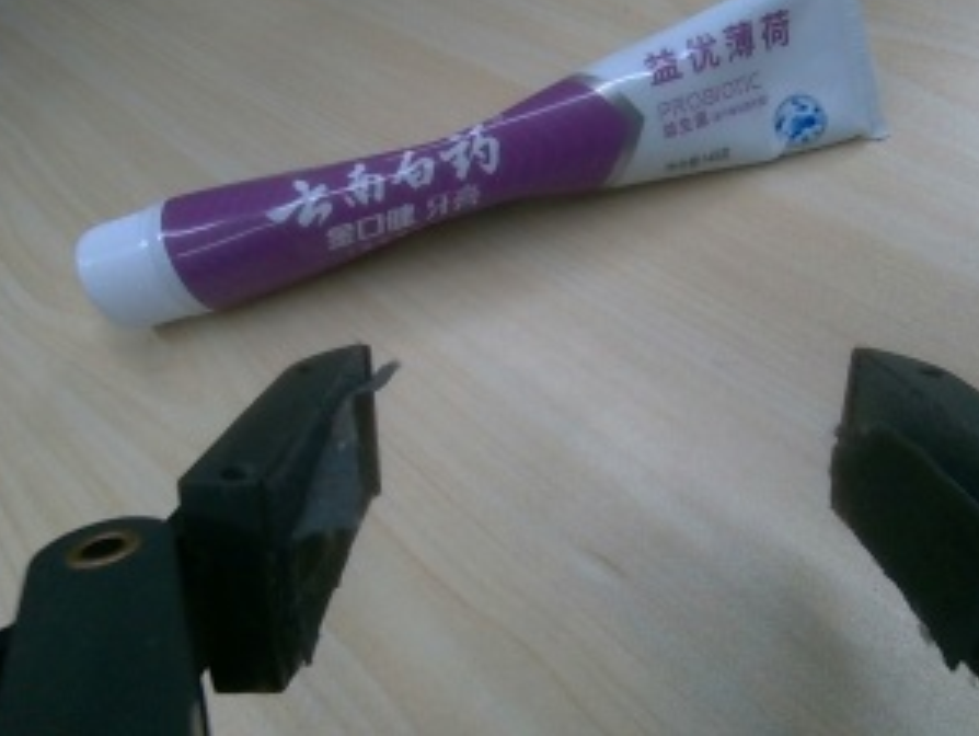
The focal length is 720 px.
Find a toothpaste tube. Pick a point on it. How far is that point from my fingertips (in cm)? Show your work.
Where the fingertips would meet: pixel (597, 383), depth: about 11.2 cm
Toothpaste tube: pixel (744, 87), depth: about 17.0 cm
Forward = object depth - fingertip depth = 17.0 - 11.2 = 5.8 cm
Right of the fingertips: about 4.0 cm
Down from the fingertips: about -6.7 cm
Straight-line distance = sqrt(forward^2 + right^2 + down^2) = sqrt(5.8^2 + 4.0^2 + (-6.7)^2) = 9.7 cm
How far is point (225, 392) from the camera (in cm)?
17.4
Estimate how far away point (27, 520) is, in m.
0.163
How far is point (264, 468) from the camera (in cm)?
6.7
